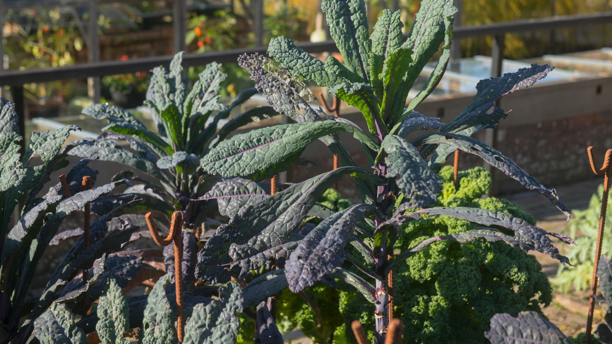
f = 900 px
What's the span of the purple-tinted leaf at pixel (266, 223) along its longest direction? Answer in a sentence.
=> End to end, the purple-tinted leaf at pixel (266, 223) spans about 1.1 ft.
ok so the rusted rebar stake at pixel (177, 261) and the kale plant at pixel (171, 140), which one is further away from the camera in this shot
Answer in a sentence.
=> Looking at the rusted rebar stake at pixel (177, 261) and the kale plant at pixel (171, 140), the one further back is the kale plant.
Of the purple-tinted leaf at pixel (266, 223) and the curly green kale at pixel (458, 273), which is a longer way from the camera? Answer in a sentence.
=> Of the purple-tinted leaf at pixel (266, 223) and the curly green kale at pixel (458, 273), the more distant from the viewpoint is the curly green kale.
